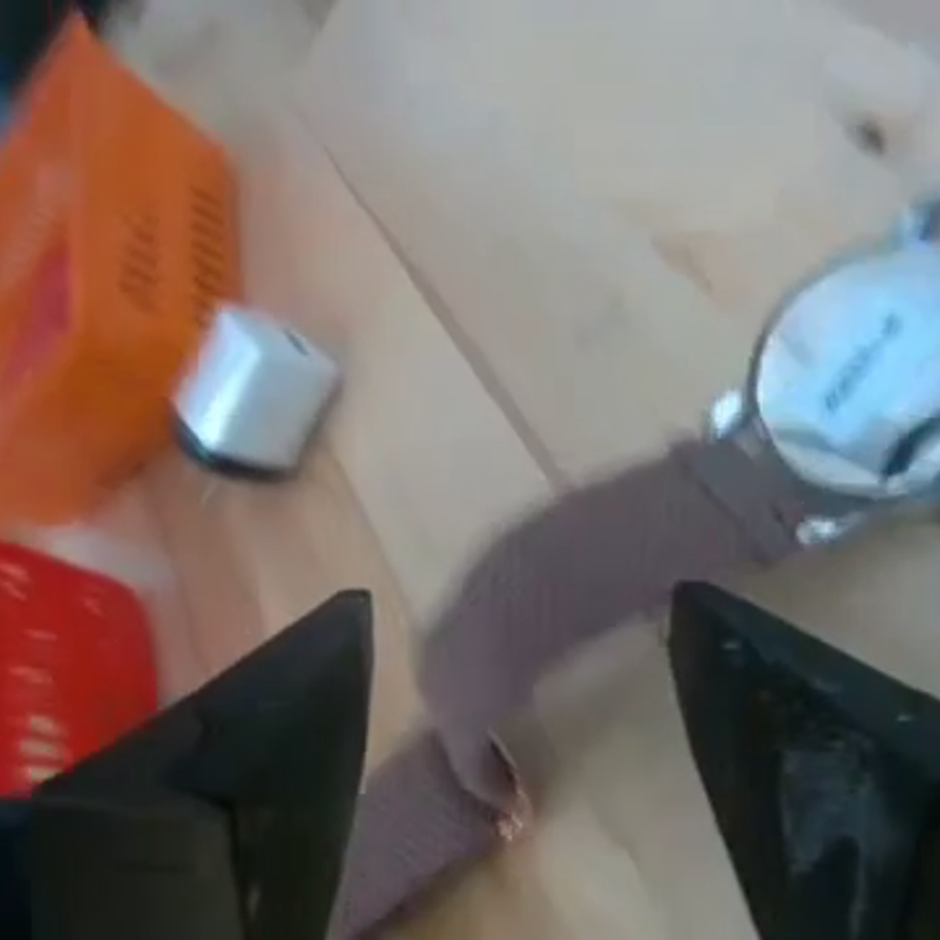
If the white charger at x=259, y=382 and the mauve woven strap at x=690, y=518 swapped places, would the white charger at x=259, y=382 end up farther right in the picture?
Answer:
Yes
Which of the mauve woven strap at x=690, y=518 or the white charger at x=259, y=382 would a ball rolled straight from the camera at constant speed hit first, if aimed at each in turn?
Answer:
The mauve woven strap
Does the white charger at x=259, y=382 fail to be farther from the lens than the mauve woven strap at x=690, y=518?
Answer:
No
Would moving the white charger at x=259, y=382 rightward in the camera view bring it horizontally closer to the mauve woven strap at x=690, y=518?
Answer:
Yes
